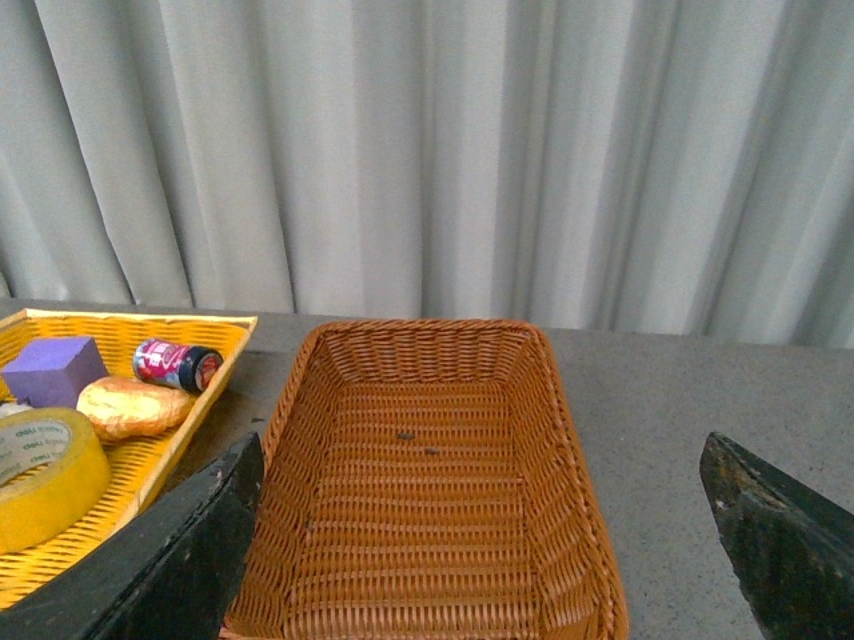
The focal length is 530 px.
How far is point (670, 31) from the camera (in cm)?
54.5
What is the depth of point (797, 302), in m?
0.633
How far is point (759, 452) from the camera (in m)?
0.492
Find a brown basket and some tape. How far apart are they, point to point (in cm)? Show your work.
Brown basket: pixel (287, 440), depth ≈ 42.3 cm
Tape: pixel (39, 479), depth ≈ 38.9 cm
Offset across the image ≈ 17.7 cm
Depth offset = 42.3 − 38.9 = 3.4 cm
Straight-line distance = √(offset across the image² + depth offset²) = √(17.7² + 3.4²) = 18.0 cm
